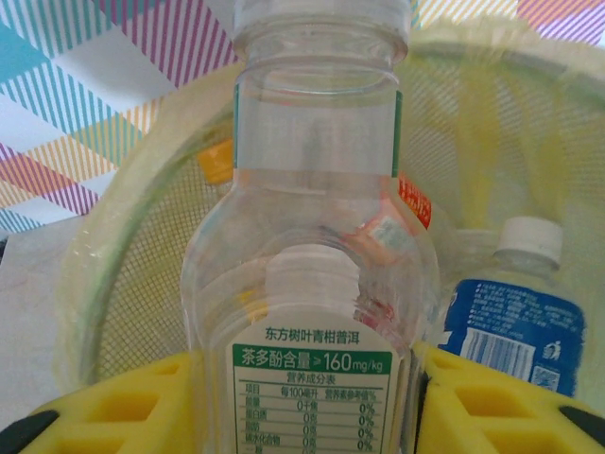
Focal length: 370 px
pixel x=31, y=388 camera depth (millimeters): 566
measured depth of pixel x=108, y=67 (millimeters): 383
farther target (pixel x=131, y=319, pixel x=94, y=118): pixel x=94, y=118
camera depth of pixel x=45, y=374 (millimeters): 565
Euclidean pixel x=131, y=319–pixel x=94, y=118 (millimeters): 346
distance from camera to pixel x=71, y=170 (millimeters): 544
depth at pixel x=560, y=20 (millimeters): 367
